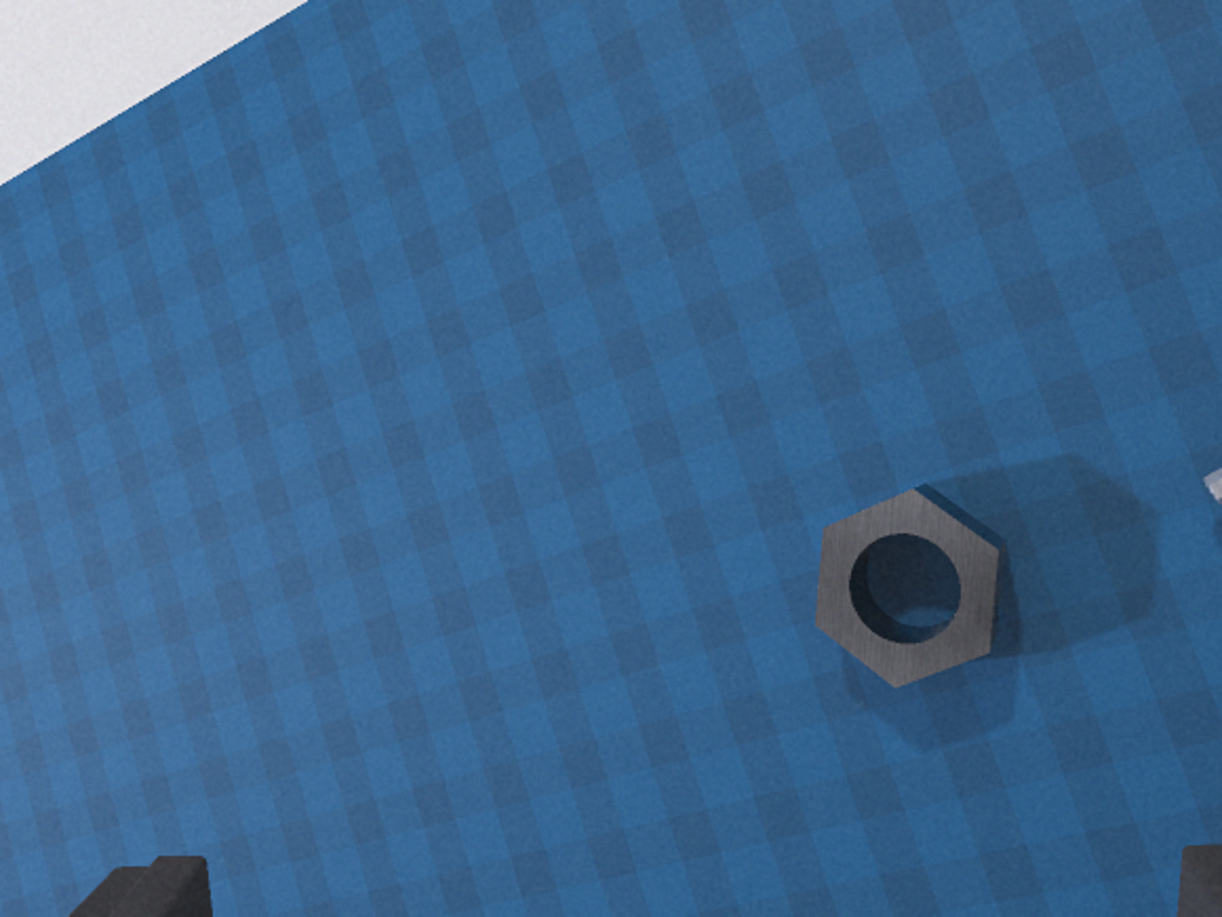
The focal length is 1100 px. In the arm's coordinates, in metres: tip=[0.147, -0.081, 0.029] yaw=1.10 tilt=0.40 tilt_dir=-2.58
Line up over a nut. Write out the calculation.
Nut: at (888, 635)
Spot straight below the gripper: (887, 662)
Error right in the image: about 0.003 m
Error up in the image: about 0.008 m
Image right, in the arm's axes = (cos(yaw), sin(yaw)) = (cos(1.10), sin(1.10)) = (0.454, 0.891)
Image up, in the arm's axes = (-sin(yaw), cos(yaw)) = (-0.891, 0.454)
Move = error right * image right + error up * image up = 0.003 * (0.454, 0.891) + 0.008 * (-0.891, 0.454) = (-0.006, 0.006) m
Target = tip + move = (0.147, -0.081) + (-0.006, 0.006) = (0.141, -0.075) m
Length of the move = sqrt((-0.006)^2 + 0.006^2) = 0.008 m
Already lined up (within 0.02 m)? 0.008 < 0.02, so yes
